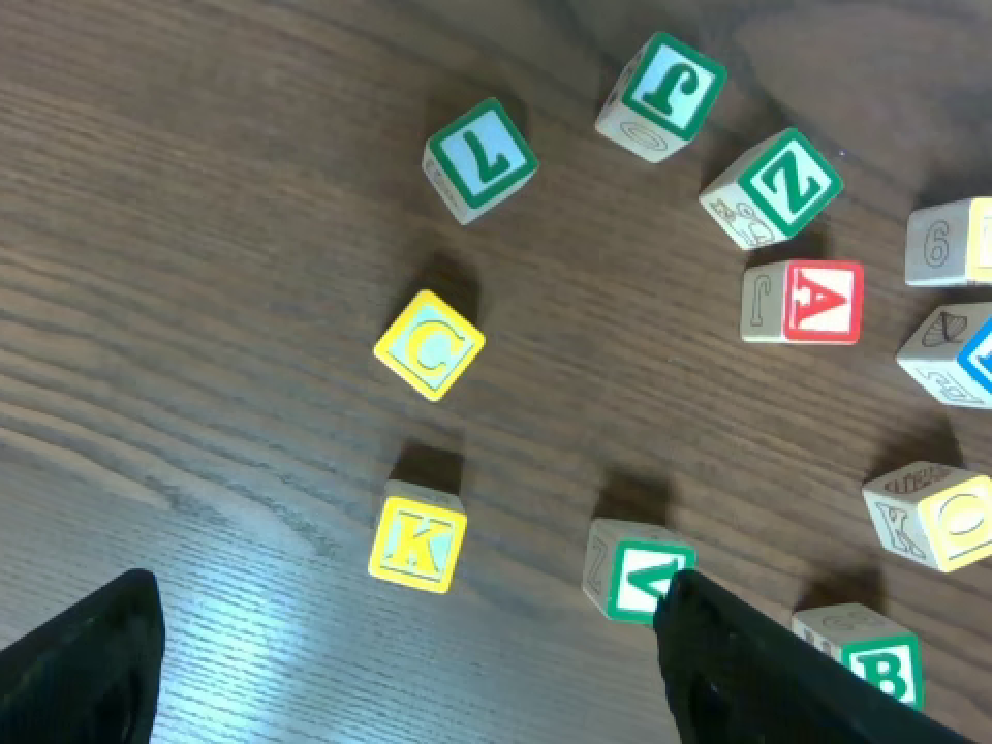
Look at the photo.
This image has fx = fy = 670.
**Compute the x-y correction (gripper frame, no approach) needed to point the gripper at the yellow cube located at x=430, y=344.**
Right by 0.9 centimeters and down by 2.4 centimeters

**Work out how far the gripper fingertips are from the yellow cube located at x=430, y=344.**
15.0 centimeters

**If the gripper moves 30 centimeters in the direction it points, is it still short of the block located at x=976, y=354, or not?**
Nope

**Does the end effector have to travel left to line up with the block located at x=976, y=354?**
Nope

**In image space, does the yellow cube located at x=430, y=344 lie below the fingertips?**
Nope

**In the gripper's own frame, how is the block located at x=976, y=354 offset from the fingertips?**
Right by 21.1 centimeters, down by 3.0 centimeters and forward by 15.4 centimeters

